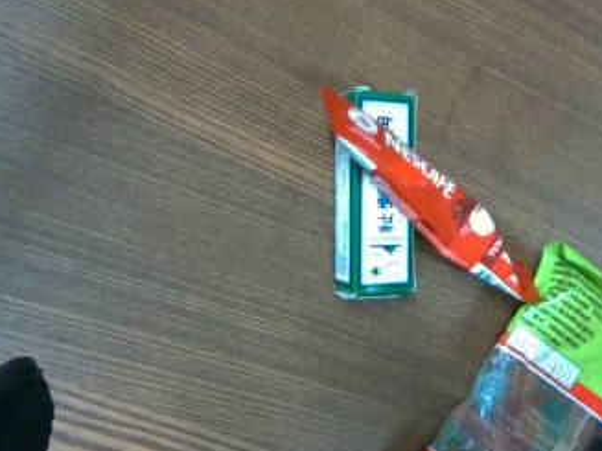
> Is the gripper going to be short of the snack packet @ (x=444, y=212) even after moving 0.1 metres in the direction it points? Return a boolean.
True
> what depth is the green packet @ (x=582, y=343) at
Give it in meters.
Roughly 0.314 metres
> Gripper pointing at the snack packet @ (x=444, y=212) with under 0.04 metres of offset from its axis? Return a boolean.
False
